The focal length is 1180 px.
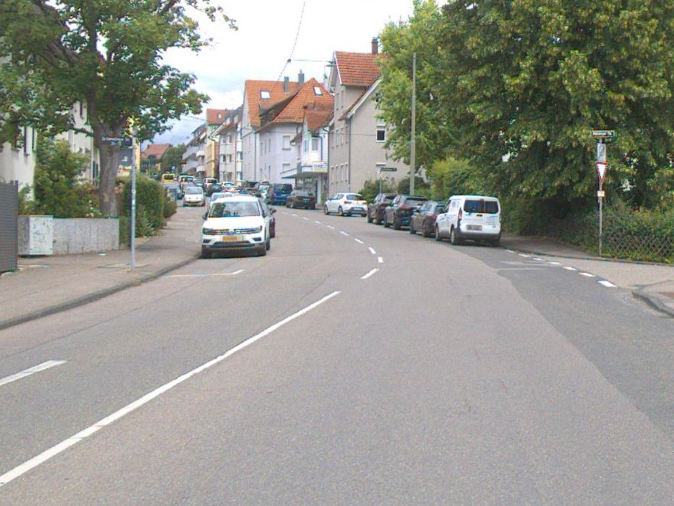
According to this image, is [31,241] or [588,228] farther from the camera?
[588,228]

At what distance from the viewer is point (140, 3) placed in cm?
4002

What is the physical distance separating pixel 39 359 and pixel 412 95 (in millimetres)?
65259

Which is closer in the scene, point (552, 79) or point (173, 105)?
point (173, 105)

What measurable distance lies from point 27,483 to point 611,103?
36.8 m

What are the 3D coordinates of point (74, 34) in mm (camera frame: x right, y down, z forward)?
(-7499, -6029, 35083)

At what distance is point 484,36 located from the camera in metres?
43.9

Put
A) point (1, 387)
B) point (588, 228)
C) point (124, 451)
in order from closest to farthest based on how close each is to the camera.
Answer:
point (124, 451) → point (1, 387) → point (588, 228)

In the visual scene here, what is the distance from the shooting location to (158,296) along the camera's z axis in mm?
22407

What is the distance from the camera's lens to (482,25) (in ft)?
141

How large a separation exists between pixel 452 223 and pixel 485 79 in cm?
528

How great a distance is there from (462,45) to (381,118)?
33.5 meters

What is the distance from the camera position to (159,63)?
36.4 m

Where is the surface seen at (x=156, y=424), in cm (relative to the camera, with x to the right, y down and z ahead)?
(-128, 116, 874)

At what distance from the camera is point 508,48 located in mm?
42610

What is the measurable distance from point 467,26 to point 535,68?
401cm

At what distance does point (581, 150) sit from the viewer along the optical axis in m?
41.9

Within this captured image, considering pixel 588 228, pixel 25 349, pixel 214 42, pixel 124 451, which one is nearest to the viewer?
pixel 124 451

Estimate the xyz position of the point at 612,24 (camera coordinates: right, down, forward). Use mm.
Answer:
(9928, -7866, 41709)

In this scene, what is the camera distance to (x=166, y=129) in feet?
120

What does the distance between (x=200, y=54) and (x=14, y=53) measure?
5915mm

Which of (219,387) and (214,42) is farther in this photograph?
(214,42)

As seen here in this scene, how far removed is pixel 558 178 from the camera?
4276 cm
